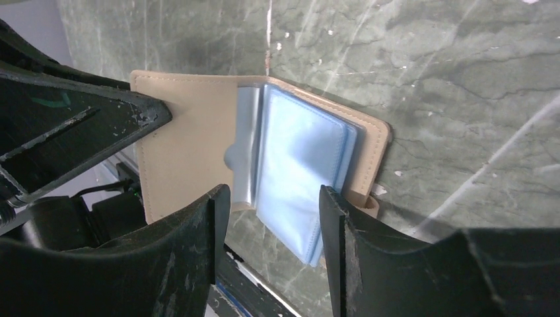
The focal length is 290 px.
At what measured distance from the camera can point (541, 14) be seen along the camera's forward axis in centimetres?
8.8

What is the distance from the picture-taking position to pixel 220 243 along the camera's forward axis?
128mm

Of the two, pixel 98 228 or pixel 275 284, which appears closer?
pixel 275 284

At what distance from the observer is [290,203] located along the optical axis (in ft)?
0.586

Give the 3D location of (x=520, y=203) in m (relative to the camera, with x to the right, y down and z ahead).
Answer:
(0.088, 0.017, 0.106)

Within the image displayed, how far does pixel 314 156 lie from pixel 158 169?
9.5cm

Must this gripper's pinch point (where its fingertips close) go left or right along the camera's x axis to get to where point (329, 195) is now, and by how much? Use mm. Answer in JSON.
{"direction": "right", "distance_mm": 25}

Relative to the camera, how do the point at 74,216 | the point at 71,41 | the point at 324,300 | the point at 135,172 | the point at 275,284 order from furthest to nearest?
the point at 71,41 > the point at 135,172 > the point at 74,216 > the point at 275,284 > the point at 324,300

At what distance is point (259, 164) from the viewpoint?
0.624 ft

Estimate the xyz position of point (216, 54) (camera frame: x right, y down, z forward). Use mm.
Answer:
(-50, -74, 207)

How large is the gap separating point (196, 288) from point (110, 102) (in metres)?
0.109

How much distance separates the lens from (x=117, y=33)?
0.327 metres

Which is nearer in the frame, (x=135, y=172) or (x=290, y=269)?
(x=290, y=269)

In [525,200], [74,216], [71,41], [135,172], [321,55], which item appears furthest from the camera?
[71,41]

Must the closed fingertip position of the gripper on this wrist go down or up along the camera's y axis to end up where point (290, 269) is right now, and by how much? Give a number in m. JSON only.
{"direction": "down", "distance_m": 0.068}

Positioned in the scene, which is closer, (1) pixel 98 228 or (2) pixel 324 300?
(2) pixel 324 300

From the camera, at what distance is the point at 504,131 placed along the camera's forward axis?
0.337ft

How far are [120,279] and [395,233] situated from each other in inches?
2.70

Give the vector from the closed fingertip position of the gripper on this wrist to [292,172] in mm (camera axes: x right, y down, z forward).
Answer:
(10, -9, 22)

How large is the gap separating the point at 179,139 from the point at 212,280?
0.089 meters

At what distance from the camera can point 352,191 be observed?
0.491 ft

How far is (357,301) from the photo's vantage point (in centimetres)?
7.2

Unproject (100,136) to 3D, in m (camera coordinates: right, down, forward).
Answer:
(-0.098, -0.011, 0.151)

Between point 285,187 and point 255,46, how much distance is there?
0.090m

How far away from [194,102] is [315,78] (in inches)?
2.75

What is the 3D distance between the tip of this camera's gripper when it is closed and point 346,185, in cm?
3.8

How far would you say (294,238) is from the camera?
18.4 centimetres
